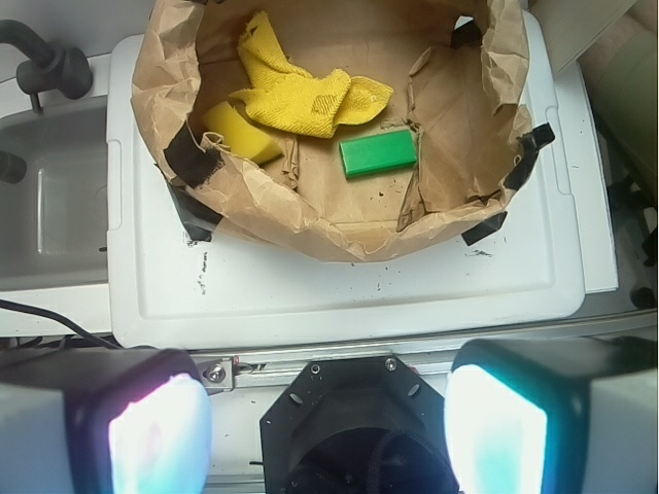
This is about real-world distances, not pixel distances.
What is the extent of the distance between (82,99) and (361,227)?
0.308 meters

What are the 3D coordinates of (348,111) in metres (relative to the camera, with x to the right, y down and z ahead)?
(0.030, -0.121, 0.291)

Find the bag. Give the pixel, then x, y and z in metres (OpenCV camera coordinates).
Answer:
(257, 206), at (-0.029, -0.024, 0.179)

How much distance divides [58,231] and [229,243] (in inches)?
6.95

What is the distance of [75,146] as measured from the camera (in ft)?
1.057

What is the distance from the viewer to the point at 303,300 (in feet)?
0.951

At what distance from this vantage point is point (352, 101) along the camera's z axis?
28.8cm

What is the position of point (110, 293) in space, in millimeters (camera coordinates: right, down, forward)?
(-181, 37, 295)

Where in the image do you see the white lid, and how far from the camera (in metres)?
(340, 293), 0.289 metres

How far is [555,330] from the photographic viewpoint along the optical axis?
0.285 meters

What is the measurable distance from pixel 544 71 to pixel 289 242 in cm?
30.7

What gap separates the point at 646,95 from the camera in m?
0.349

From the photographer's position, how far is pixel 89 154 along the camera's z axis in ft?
1.049

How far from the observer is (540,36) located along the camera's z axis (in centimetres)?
30.3

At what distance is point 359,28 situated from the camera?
299 millimetres

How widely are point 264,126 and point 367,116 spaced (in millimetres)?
91
